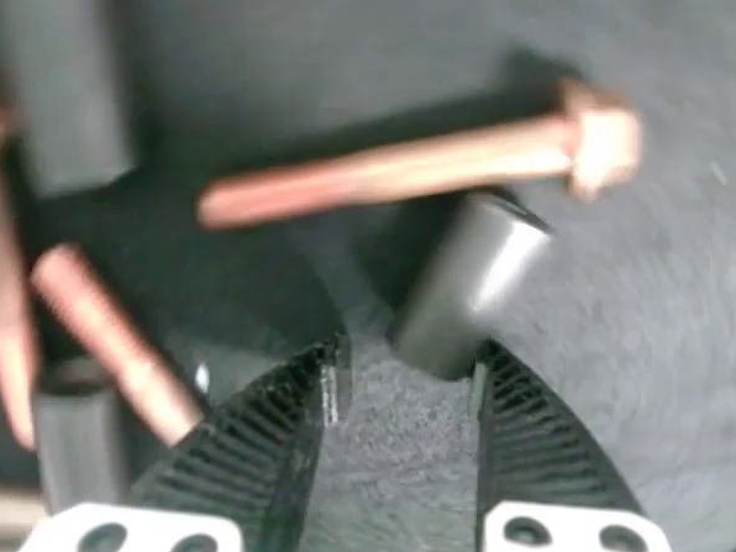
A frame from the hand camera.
farther object (point (50, 347) | point (705, 164)) = point (50, 347)
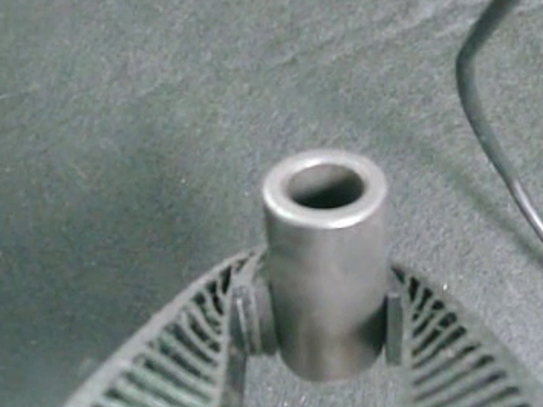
farther object (point (286, 167) | point (20, 360)) = point (20, 360)
